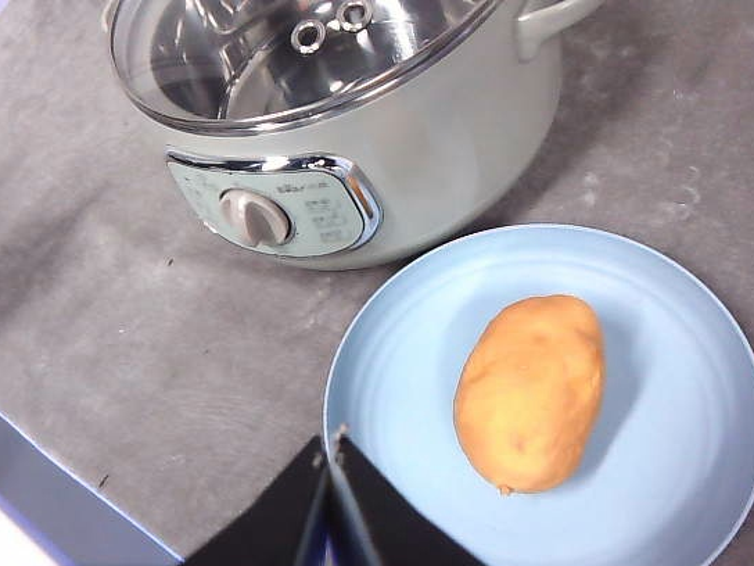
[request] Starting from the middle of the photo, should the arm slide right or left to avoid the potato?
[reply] Left
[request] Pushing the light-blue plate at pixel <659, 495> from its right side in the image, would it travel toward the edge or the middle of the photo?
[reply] The middle
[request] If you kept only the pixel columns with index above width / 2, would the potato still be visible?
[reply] Yes
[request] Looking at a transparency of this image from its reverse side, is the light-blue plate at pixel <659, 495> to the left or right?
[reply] Left
